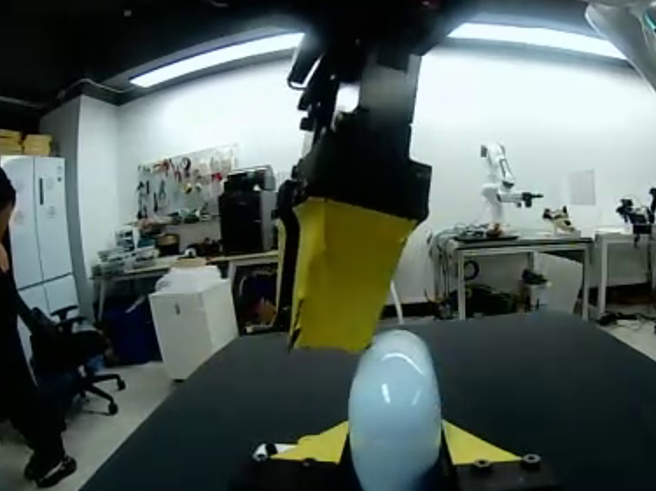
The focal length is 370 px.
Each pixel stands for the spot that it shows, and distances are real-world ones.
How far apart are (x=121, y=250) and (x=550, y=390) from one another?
3658mm

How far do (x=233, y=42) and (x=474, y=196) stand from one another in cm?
240.3

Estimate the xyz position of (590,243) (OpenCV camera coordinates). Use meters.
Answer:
(1.740, -0.054, 2.029)

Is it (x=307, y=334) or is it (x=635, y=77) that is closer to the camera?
(x=307, y=334)

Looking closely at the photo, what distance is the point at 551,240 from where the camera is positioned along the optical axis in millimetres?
2034

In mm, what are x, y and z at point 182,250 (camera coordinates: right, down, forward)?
(-1416, 21, 3395)

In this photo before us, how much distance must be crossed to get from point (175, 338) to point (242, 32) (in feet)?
8.206

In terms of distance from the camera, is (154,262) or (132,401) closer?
(132,401)

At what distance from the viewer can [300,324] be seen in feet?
0.290

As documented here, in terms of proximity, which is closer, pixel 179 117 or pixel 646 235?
pixel 646 235

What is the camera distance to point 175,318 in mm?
2170

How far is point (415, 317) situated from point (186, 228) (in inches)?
90.63

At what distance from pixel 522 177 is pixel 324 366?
287.1cm

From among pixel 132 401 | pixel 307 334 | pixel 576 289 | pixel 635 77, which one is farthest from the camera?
pixel 635 77

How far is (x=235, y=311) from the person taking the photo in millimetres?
2731

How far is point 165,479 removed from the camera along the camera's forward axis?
0.283 meters

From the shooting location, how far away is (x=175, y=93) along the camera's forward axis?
3401 millimetres

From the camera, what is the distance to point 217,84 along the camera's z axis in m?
3.307

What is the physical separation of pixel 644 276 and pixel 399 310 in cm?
250.9

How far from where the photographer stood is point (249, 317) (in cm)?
269.7

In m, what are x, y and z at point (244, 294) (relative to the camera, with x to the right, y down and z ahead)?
(-0.659, 0.364, 2.807)

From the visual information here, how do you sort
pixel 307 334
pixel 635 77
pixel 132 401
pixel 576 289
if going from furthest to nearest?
pixel 635 77
pixel 576 289
pixel 132 401
pixel 307 334

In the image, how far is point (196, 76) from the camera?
3.341 metres
